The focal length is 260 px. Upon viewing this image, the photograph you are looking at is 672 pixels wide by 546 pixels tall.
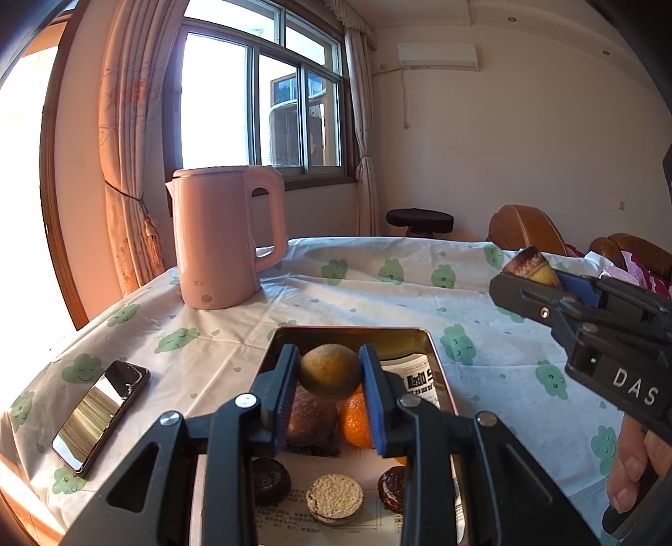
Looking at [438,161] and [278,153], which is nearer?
[278,153]

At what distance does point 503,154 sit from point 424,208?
1.008 metres

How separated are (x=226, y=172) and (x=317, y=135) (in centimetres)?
189.4

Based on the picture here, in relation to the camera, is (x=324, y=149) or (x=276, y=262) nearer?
(x=276, y=262)

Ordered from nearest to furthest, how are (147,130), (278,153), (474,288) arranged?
(474,288) → (147,130) → (278,153)

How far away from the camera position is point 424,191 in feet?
7.479

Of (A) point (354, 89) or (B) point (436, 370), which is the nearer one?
(B) point (436, 370)

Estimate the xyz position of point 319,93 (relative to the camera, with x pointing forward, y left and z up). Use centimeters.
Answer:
(173.5, 7.5, 165.1)

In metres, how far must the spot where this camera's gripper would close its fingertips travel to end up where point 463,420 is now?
0.077

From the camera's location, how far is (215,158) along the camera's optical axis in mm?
1117

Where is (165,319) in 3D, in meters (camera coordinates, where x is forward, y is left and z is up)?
(0.337, 0.251, -0.049)

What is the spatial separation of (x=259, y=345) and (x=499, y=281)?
0.254m

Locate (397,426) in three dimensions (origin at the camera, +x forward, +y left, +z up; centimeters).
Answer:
(7.0, -2.2, -4.4)

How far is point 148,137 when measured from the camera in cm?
63.2

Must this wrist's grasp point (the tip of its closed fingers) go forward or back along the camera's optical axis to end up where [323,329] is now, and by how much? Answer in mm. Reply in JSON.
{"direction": "forward", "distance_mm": 113}

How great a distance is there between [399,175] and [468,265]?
225.9 cm

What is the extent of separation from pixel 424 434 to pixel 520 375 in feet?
0.795

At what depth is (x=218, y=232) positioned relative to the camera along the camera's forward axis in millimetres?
338

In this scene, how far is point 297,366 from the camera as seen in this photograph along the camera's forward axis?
0.356 feet

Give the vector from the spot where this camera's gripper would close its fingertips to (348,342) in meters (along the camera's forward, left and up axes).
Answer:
(0.117, -0.020, -0.020)

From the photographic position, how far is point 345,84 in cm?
182.8

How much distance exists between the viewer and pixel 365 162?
2145 mm

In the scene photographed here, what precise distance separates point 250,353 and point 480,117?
265.1 cm

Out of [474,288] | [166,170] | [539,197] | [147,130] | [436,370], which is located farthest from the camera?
[539,197]

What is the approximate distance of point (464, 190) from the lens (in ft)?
6.828

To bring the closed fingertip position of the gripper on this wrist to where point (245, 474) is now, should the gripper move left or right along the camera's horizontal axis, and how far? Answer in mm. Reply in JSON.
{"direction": "left", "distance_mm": 20}

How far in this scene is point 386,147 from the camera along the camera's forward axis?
227.6cm
